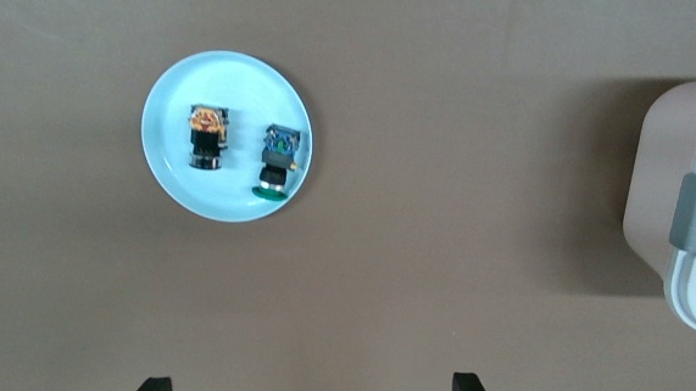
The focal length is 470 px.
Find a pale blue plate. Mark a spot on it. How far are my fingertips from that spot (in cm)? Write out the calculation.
Where the fingertips would meet: pixel (316, 385), depth: about 16.4 cm
Pale blue plate: pixel (235, 81), depth: about 50.2 cm
Ahead = object depth - fingertip depth = 50.2 - 16.4 = 33.8 cm
Right of the fingertips: about -10.7 cm
Down from the fingertips: about -19.7 cm
Straight-line distance = sqrt(ahead^2 + right^2 + down^2) = sqrt(33.8^2 + (-10.7)^2 + (-19.7)^2) = 40.6 cm
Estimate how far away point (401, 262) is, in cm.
56.4
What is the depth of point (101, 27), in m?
0.490
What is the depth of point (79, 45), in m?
0.496
